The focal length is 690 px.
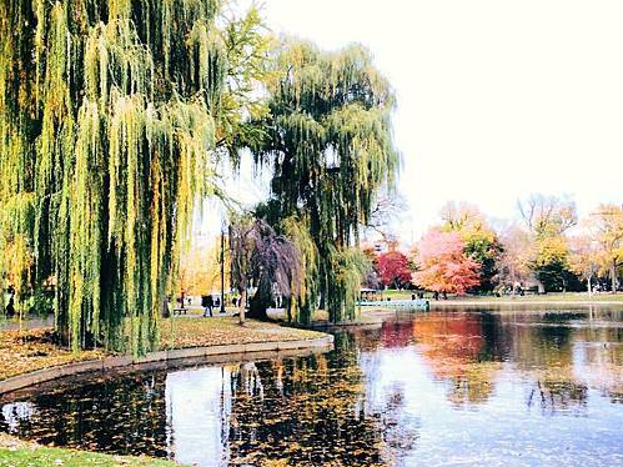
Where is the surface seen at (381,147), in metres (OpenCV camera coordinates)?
(2.51, -3.08, 24.91)

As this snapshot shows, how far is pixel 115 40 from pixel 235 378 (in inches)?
278

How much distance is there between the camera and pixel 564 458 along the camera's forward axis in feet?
25.4

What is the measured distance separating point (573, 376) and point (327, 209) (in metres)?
12.9

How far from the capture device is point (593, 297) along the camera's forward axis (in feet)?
184

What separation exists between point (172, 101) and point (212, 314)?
64.0 ft

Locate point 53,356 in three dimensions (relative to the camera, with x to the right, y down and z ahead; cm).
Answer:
(-564, 268, 1502)

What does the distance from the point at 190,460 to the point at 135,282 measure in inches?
217

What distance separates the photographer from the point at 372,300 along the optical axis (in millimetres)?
59328

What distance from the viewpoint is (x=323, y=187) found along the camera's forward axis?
25.5 meters

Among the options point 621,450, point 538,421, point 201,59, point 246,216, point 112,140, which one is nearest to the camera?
point 621,450

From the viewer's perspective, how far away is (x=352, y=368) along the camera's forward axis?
15788 millimetres

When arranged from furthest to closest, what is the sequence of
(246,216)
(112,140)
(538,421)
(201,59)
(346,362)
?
1. (246,216)
2. (346,362)
3. (201,59)
4. (112,140)
5. (538,421)

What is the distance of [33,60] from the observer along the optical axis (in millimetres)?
12270

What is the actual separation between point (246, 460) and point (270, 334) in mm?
14459

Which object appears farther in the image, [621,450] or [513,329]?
[513,329]

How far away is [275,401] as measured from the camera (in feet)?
37.6

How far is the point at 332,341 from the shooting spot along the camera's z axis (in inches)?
888

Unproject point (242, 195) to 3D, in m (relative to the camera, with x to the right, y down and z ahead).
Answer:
(-2.59, -1.44, 25.99)

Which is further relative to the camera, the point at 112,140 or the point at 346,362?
the point at 346,362

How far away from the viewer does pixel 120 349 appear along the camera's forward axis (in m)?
13.7

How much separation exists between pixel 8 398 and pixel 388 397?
6.42 metres
